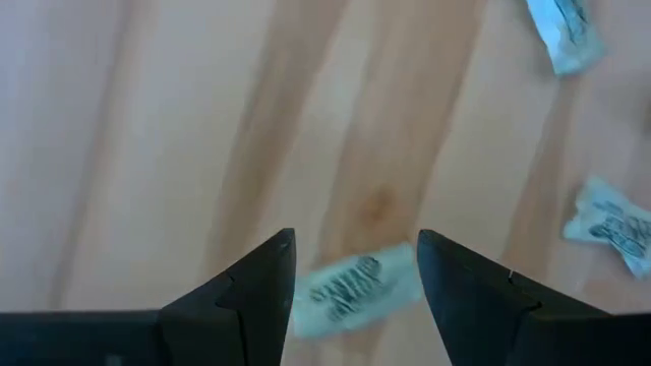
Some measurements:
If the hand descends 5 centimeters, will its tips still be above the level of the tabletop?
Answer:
No.
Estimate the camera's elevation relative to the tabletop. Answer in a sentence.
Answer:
It's 14.1 centimeters up.
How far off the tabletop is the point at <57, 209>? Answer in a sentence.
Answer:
It's 0.0 centimeters up.
